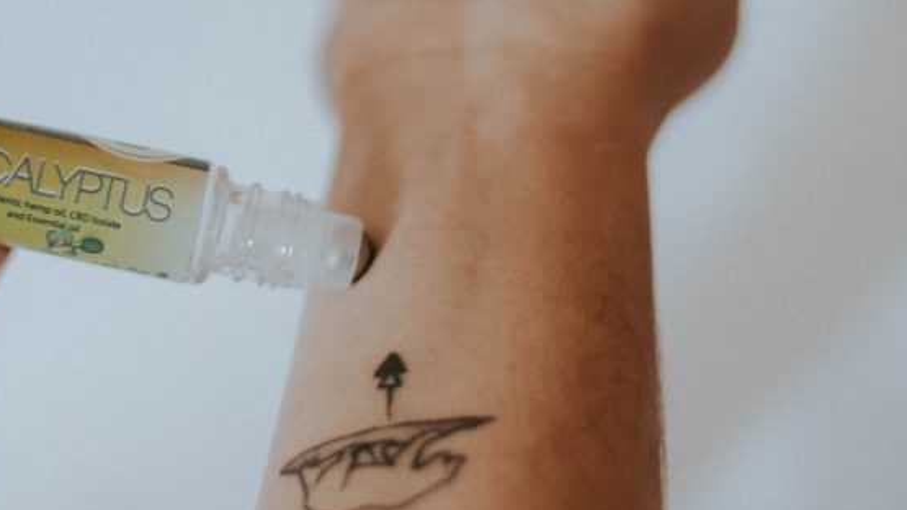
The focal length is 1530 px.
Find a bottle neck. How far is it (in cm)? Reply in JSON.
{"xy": [280, 239], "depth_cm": 25.1}
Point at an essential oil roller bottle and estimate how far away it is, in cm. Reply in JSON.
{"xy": [110, 205], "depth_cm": 23.3}
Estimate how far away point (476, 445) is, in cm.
23.4
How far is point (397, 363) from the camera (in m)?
0.250
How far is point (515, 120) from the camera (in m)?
0.280
